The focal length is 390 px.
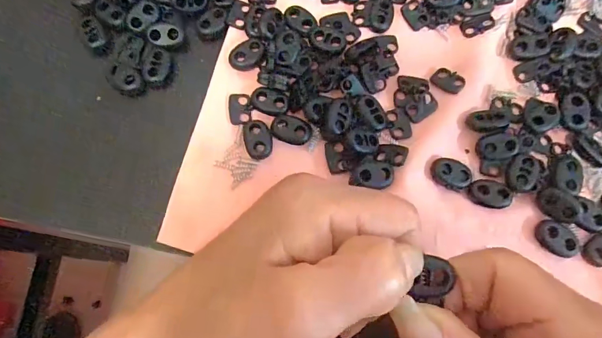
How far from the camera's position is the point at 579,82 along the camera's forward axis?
219 millimetres

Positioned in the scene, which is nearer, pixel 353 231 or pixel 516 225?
pixel 353 231

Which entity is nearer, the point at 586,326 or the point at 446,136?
the point at 586,326

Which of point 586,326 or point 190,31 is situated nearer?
point 586,326

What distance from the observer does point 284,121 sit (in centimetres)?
21.5

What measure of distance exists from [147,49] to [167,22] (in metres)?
0.020

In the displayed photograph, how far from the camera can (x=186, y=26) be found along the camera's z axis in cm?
22.8

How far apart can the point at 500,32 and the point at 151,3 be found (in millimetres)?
205

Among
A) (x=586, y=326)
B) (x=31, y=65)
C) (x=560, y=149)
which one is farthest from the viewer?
(x=560, y=149)

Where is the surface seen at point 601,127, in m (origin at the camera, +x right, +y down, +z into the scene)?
(0.167, -0.023, 0.218)

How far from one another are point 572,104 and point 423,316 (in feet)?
0.521

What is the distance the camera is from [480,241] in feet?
0.671

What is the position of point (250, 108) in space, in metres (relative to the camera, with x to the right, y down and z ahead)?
(-0.028, -0.033, 0.217)

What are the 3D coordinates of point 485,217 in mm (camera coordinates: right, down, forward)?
(97, 25, 206)

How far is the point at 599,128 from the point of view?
0.219 metres

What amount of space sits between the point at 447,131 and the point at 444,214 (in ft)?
0.152

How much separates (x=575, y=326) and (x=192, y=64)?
0.212 meters

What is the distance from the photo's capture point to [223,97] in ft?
0.711

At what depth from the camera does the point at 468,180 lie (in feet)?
0.680

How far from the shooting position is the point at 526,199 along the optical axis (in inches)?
8.08

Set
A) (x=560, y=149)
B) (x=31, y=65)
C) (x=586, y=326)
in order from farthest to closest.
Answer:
1. (x=560, y=149)
2. (x=31, y=65)
3. (x=586, y=326)

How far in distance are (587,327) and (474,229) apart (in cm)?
8.7

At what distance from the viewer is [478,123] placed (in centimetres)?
21.6
